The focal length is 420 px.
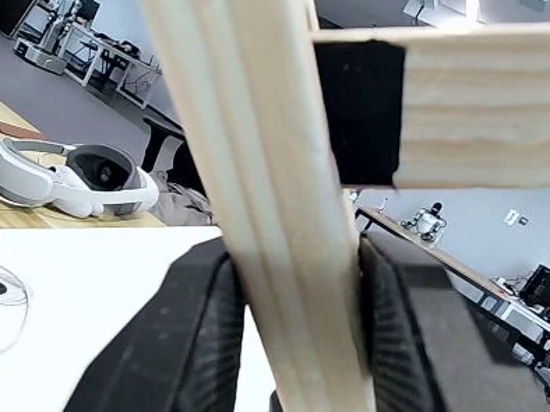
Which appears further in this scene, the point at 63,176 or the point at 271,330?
the point at 63,176

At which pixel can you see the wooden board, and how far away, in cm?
[261, 165], 7.3 cm

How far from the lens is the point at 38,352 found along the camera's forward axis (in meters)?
0.451

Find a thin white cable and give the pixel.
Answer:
(27,296)

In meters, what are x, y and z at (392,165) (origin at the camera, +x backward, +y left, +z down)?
(-0.075, -0.021, -0.007)

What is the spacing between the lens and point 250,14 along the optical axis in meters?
0.067

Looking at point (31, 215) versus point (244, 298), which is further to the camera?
point (31, 215)

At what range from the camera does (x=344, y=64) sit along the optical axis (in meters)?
0.073

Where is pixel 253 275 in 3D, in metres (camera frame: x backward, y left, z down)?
(-0.082, 0.004, 0.014)

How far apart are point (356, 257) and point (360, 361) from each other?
23 millimetres

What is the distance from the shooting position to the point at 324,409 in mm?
96

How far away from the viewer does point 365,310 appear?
82mm

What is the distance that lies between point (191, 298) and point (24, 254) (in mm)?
620

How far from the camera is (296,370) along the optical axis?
0.092 meters

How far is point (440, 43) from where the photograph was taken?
0.069 meters

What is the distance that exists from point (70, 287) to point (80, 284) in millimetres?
19

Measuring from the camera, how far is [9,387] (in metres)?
0.395

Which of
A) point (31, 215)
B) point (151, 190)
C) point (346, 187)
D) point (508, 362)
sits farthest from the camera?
point (151, 190)

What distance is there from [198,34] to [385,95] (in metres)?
0.032
